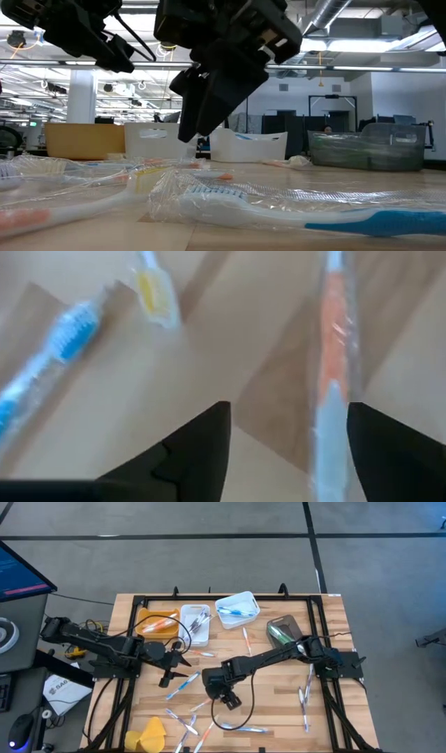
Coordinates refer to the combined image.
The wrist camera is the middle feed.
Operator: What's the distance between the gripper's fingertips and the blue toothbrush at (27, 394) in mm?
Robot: Straight-line range from the fingertips to the blue toothbrush at (27, 394): 141 millimetres.
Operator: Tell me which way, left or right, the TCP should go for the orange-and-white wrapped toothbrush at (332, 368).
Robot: Measured against the claw, the orange-and-white wrapped toothbrush at (332, 368) lies right.
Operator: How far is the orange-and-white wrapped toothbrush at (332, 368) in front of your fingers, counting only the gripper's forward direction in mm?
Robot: The approach depth from the fingertips to the orange-and-white wrapped toothbrush at (332, 368) is about 44 millimetres.
